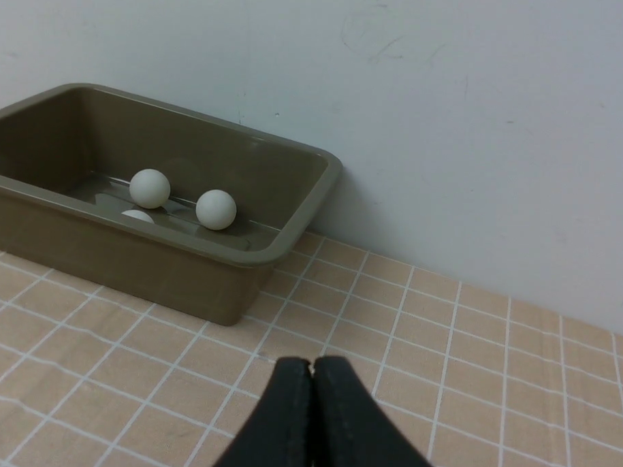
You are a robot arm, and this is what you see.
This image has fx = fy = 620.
From the viewpoint of this shot, is the point at <196, 416> under 60 centimetres away?
[1] Yes
[2] No
=> 1
From the viewpoint of this shot, is the point at <8, 30> under 31 centimetres away?
[1] Yes
[2] No
=> 2
From the viewpoint of this shot, is the point at <92, 108> under 38 centimetres away?
[1] Yes
[2] No
=> 2
From the viewpoint of this shot, is the point at <133, 68> under 130 centimetres away?
[1] No
[2] Yes
=> 2
From the viewpoint of this shot, is the point at <555, 276> under 100 centimetres away?
[1] Yes
[2] No
=> 1
From the viewpoint of this shot, is the point at <347, 152> under 30 centimetres away?
[1] Yes
[2] No
=> 2
